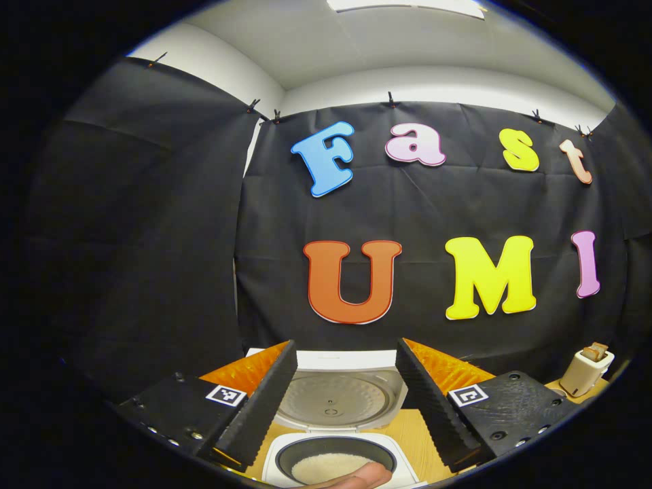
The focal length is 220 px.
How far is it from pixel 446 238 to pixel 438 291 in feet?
0.616

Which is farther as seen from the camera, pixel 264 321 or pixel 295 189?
pixel 295 189

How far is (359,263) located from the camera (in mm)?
666

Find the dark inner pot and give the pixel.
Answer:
[331,465]

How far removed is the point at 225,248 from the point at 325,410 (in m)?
0.634

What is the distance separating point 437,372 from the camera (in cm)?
8.6

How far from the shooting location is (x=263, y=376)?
0.093 metres

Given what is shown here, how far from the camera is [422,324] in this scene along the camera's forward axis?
0.563 metres

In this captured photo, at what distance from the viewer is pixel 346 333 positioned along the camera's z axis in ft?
2.049

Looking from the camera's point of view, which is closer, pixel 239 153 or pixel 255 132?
pixel 239 153

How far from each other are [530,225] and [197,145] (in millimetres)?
1198

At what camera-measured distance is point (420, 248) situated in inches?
24.14

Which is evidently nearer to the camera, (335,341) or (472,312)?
(472,312)

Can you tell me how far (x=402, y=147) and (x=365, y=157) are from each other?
141 millimetres

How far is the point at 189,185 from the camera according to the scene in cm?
59.4

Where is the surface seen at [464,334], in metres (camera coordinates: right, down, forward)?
(0.413, 0.317, 0.510)

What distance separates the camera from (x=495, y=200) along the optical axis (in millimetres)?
540

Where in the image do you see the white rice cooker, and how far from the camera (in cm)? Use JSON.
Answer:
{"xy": [337, 396], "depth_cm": 24.2}

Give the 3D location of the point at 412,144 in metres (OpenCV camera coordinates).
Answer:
(0.301, -0.419, 0.665)
